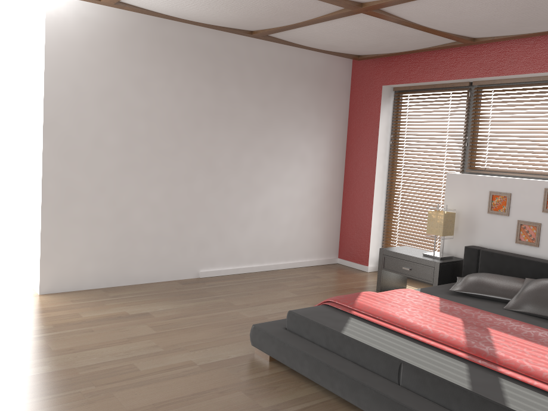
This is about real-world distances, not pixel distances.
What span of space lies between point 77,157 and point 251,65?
1.98m

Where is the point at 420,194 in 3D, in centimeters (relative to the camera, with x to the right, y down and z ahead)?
(157, -12, 566)

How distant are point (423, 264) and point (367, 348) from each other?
2.14 m

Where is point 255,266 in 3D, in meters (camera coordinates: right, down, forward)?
(-0.20, 0.65, 5.70)

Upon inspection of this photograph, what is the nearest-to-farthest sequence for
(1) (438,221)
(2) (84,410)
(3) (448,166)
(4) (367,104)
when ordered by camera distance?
(2) (84,410) → (1) (438,221) → (3) (448,166) → (4) (367,104)

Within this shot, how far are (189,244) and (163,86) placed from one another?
1521 millimetres

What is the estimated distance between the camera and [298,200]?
596 centimetres

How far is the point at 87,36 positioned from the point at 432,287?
348 cm

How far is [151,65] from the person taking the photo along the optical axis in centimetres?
475

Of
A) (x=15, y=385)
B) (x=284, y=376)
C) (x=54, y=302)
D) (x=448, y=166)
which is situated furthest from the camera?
(x=448, y=166)

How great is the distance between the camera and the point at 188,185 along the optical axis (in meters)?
5.11

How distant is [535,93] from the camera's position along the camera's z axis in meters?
4.63

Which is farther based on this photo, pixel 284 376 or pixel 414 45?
pixel 414 45

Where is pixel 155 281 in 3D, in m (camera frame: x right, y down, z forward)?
(-1.12, 0.72, 5.03)

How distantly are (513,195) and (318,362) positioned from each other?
8.62ft

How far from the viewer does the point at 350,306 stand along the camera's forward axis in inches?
134

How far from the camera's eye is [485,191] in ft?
15.6

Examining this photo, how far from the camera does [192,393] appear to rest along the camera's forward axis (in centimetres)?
282

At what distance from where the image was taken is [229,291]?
4849 millimetres

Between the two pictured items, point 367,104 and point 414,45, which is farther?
point 367,104

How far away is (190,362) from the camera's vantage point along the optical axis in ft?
10.6

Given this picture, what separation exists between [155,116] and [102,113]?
0.48m

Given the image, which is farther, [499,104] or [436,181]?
[436,181]
